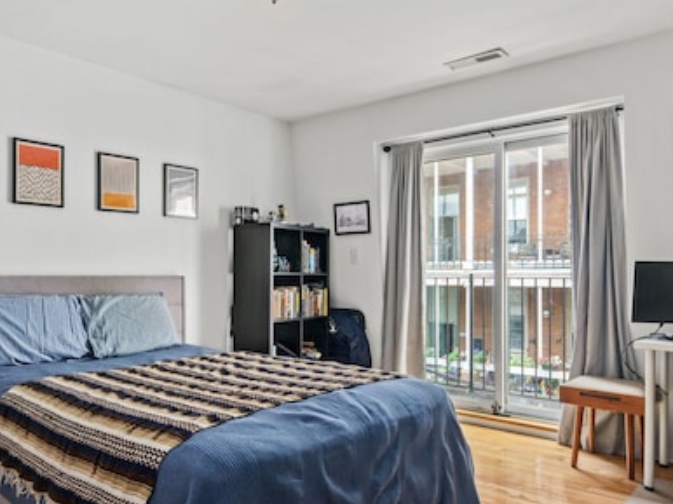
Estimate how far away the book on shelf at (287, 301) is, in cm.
453.1
